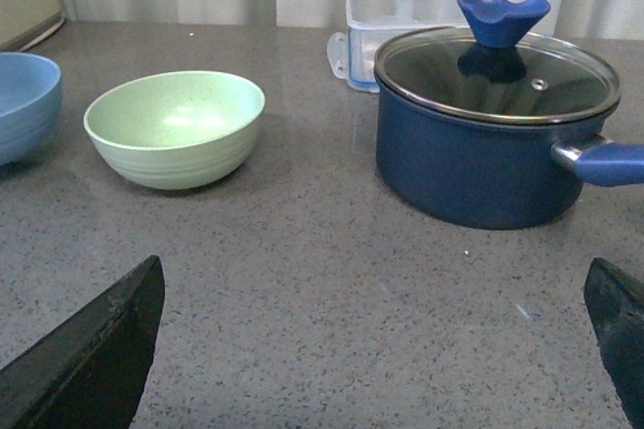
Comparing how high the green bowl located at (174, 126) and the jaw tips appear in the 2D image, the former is higher.
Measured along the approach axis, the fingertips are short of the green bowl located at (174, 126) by 317 millimeters.
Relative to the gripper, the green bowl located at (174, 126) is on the left.
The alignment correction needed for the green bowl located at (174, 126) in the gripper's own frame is 136 millimeters to the left and 129 millimeters down.
